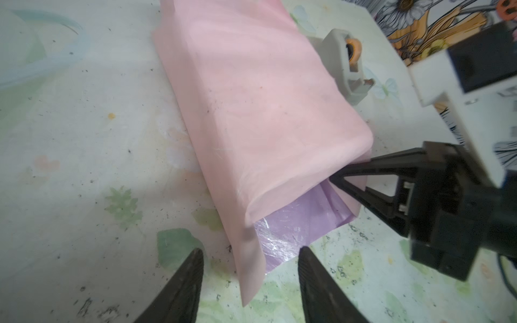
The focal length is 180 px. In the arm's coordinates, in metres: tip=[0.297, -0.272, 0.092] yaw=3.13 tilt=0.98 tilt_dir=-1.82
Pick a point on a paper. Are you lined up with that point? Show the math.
Paper: at (260, 106)
Going straight down, the gripper lands at: (219, 258)
Offset right in the image ≈ 0.008 m
Offset up in the image ≈ 0.097 m
Image right, in the arm's axes = (cos(yaw), sin(yaw)) = (cos(3.13), sin(3.13)) = (-1.000, 0.012)
Image up, in the arm's axes = (-sin(yaw), cos(yaw)) = (-0.012, -1.000)
Move = offset right · image right + offset up · image up = 0.008 · (-1.000, 0.012) + 0.097 · (-0.012, -1.000) = (-0.009, -0.097) m
Target = tip + move = (0.297, -0.272) + (-0.009, -0.097) = (0.288, -0.369) m
Distance to move = √((-0.009)² + (-0.097)²) = 0.097 m
Lined up (within 0.02 m)? 0.097 ≥ 0.02, so no
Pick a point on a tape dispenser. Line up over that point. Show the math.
Tape dispenser: at (339, 63)
Going straight down, the gripper lands at: (219, 258)
Offset right in the image ≈ 0.172 m
Offset up in the image ≈ 0.264 m
Image right, in the arm's axes = (cos(yaw), sin(yaw)) = (cos(3.13), sin(3.13)) = (-1.000, 0.012)
Image up, in the arm's axes = (-sin(yaw), cos(yaw)) = (-0.012, -1.000)
Move = offset right · image right + offset up · image up = 0.172 · (-1.000, 0.012) + 0.264 · (-0.012, -1.000) = (-0.175, -0.262) m
Target = tip + move = (0.297, -0.272) + (-0.175, -0.262) = (0.122, -0.534) m
Distance to move = √((-0.175)² + (-0.262)²) = 0.315 m
Lined up already (within 0.02 m)? 0.315 ≥ 0.02, so no
